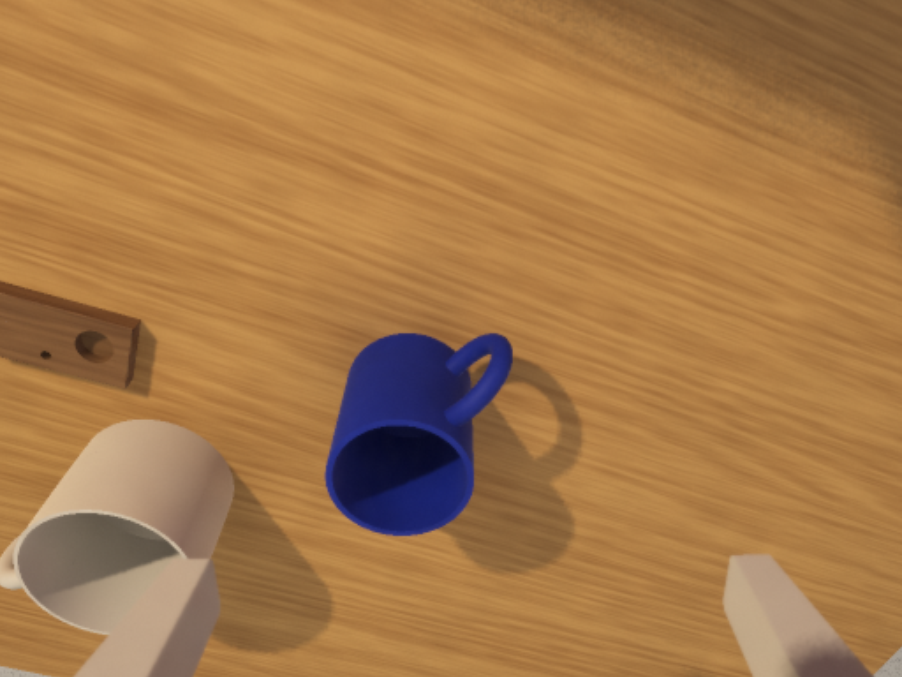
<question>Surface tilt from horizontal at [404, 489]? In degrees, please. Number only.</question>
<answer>90</answer>
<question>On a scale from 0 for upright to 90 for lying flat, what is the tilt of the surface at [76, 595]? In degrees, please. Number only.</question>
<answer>0</answer>
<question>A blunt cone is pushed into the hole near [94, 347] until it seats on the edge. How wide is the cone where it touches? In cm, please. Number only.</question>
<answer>1.8</answer>
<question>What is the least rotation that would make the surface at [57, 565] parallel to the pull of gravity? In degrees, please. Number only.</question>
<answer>0</answer>
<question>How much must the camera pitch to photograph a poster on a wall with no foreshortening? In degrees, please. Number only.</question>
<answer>62</answer>
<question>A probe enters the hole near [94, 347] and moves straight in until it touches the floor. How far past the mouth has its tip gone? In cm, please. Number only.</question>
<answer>0.7</answer>
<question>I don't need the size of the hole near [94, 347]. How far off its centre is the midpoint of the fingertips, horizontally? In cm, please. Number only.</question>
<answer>19.7</answer>
